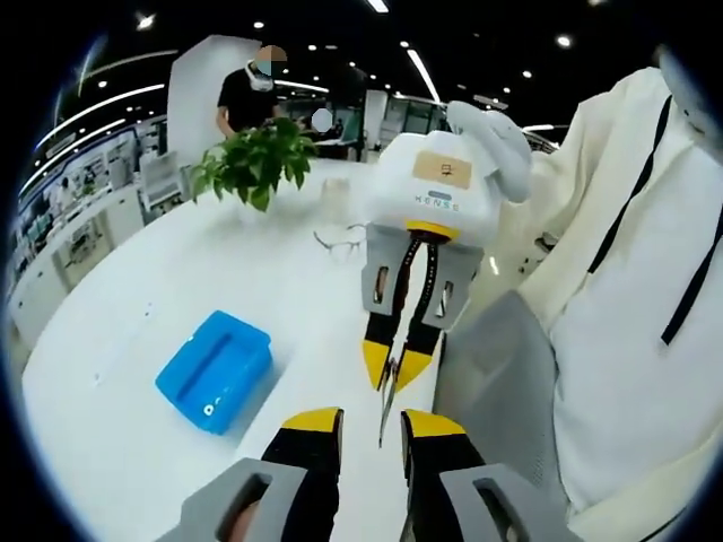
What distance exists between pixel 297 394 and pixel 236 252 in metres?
0.420

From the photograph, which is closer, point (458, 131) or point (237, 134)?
point (458, 131)

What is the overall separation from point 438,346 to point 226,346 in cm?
36.5

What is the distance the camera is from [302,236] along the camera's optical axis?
0.623m

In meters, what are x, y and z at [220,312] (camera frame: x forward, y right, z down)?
(0.324, -0.250, 0.030)

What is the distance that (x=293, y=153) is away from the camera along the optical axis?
535 millimetres

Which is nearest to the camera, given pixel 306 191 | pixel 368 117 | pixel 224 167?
pixel 224 167

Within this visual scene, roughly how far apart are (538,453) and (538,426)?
0.116ft

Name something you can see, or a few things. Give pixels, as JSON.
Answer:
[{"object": "tweezers", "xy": [386, 404]}]

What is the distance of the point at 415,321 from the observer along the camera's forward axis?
0.545 feet

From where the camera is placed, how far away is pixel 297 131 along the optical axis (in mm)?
532

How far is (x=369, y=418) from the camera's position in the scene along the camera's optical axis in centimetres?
29.4

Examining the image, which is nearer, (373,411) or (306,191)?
(373,411)

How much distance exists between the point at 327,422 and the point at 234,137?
2.568ft

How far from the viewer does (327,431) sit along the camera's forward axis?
8.0 centimetres

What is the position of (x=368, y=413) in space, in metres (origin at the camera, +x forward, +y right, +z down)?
(0.299, -0.011, 0.165)

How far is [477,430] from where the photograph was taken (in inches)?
11.04

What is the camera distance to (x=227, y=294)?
16.67 inches
